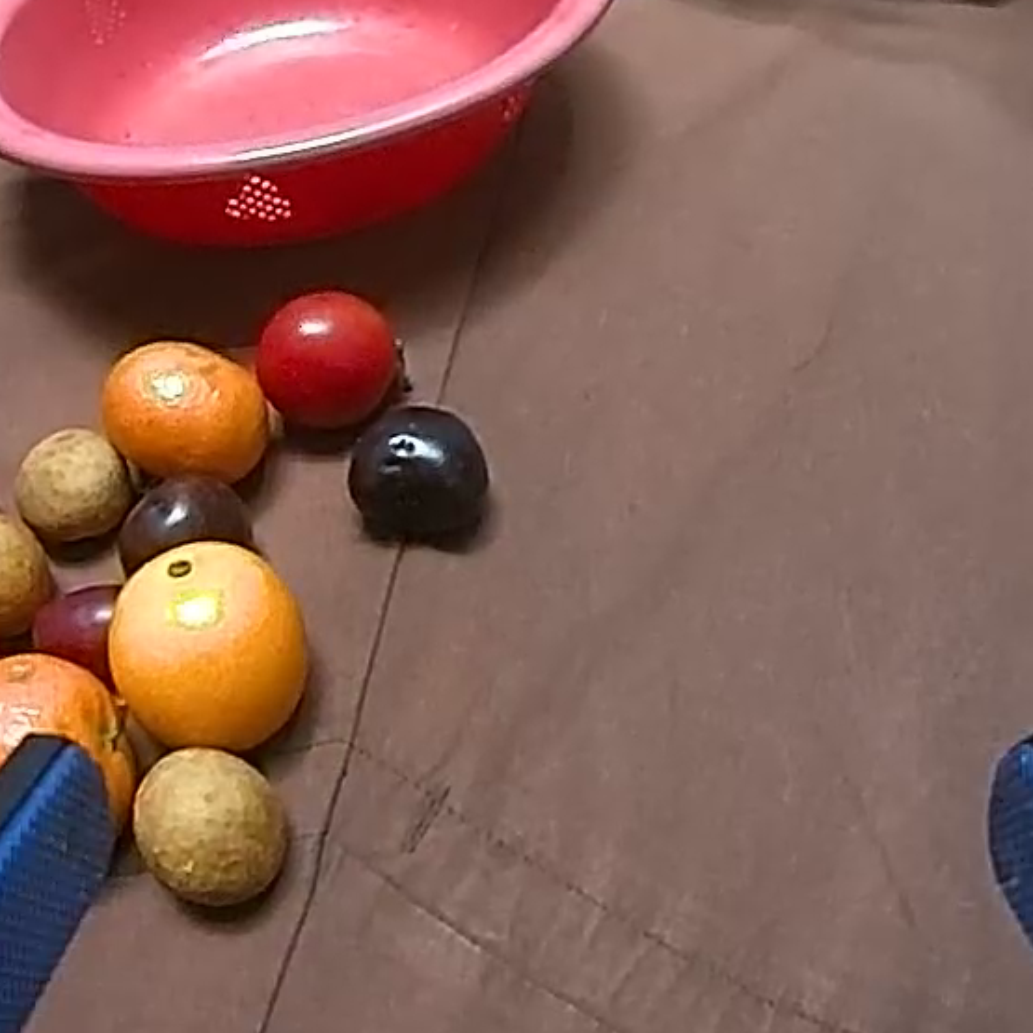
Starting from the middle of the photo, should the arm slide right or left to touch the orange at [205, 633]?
left
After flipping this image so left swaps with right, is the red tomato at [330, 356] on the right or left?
right
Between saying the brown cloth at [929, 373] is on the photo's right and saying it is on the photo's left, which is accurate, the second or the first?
the first
